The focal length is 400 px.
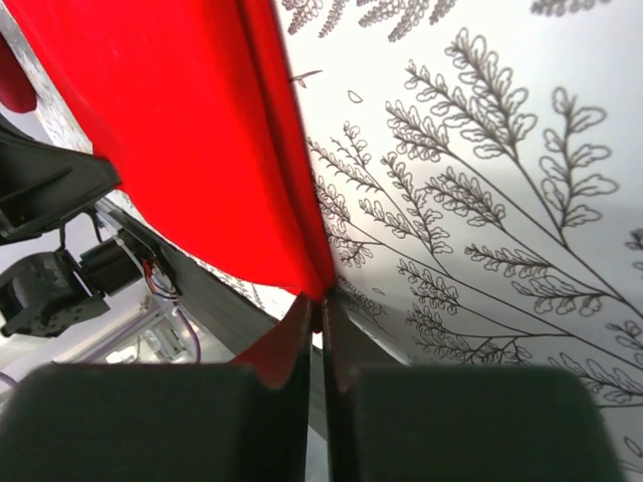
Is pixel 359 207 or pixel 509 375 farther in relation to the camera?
pixel 359 207

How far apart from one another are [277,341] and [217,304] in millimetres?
253

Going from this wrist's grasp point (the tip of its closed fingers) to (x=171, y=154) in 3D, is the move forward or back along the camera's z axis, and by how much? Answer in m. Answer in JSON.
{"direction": "forward", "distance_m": 0.023}

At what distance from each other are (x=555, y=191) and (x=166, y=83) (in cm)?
12.5

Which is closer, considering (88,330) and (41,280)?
(41,280)

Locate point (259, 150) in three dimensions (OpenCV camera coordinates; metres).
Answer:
(-0.017, -0.026, 0.109)

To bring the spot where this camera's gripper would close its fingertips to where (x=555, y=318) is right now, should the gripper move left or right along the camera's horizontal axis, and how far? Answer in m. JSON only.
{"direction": "right", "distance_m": 0.048}

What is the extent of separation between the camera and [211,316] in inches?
15.28

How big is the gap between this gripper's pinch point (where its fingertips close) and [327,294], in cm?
1.5

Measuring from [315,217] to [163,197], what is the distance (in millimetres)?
135

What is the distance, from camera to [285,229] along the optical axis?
0.403ft

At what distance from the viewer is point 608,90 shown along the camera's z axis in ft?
0.17

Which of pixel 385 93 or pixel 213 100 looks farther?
pixel 213 100

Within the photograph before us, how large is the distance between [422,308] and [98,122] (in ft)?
0.73

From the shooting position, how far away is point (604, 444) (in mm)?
30

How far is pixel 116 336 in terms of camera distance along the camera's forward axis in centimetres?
87.3

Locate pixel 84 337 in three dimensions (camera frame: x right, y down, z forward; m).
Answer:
(-0.509, 0.199, 0.840)

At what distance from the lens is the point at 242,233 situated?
0.16 m

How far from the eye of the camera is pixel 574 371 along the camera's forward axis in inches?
3.21

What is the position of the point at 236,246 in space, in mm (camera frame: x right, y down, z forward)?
(-38, 0, 177)

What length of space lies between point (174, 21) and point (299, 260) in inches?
3.01

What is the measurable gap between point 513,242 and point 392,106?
36mm

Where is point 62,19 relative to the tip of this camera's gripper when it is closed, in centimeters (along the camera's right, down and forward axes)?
(-11.5, -12.1, 2.7)

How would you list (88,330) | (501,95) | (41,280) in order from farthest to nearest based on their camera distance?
1. (88,330)
2. (41,280)
3. (501,95)

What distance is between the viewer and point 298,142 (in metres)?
0.11

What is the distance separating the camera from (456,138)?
7.2 cm

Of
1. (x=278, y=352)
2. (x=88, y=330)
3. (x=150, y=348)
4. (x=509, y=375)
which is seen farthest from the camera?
(x=150, y=348)
